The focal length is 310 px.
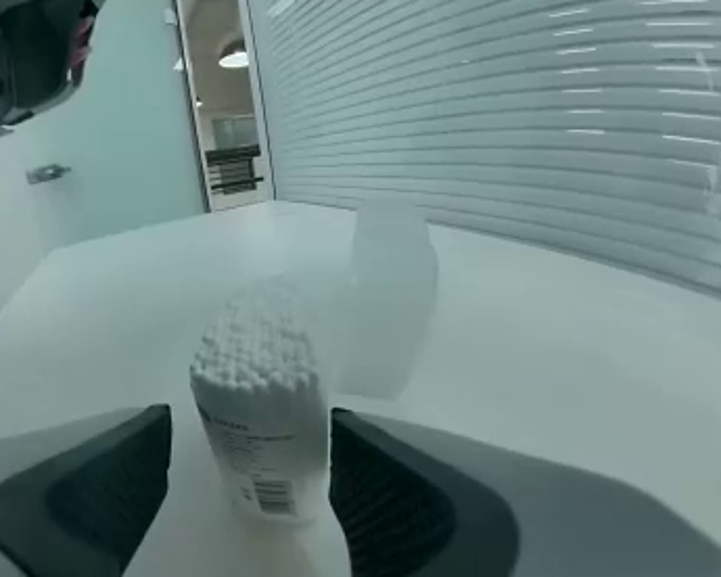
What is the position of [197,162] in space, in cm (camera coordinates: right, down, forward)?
(-84.5, -68.3, 143.3)

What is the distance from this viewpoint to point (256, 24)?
647mm

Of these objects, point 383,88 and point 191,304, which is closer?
point 191,304

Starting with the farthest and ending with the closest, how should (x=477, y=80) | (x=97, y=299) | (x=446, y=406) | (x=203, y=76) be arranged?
(x=203, y=76), (x=477, y=80), (x=97, y=299), (x=446, y=406)

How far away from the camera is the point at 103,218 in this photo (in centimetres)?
119.2

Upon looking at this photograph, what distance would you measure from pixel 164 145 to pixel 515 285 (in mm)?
1662

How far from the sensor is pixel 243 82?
5.321ft

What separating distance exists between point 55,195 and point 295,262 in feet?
5.047

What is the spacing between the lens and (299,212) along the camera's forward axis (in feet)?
2.227

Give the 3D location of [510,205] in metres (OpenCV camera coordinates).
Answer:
(0.210, -0.105, 0.433)

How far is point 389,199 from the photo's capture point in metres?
0.583

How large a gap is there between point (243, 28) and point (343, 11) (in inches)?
16.36

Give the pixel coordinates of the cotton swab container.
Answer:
(260, 391)

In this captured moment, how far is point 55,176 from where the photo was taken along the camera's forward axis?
939mm

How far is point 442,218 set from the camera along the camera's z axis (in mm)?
522

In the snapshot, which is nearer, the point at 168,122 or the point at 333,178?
the point at 333,178

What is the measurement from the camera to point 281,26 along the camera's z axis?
0.593m

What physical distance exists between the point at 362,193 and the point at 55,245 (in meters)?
1.559
